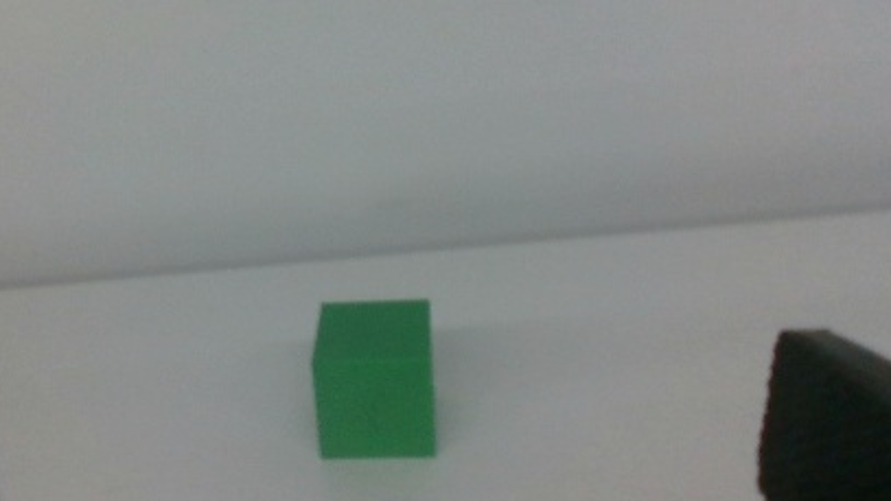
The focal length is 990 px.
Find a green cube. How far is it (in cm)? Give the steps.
Location: (373, 377)
Endpoints: (371, 303), (376, 457)
Apparent size = sqrt((376 - 371)^2 + (457 - 303)^2) = 154 px
Real size: about 6.5 cm
Distance from the camera = focal length * real size / apparent size = 990 * 6.5 / 154 = 41.8 cm
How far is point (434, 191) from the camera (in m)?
0.65
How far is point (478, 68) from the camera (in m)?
0.61
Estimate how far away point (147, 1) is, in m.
0.58
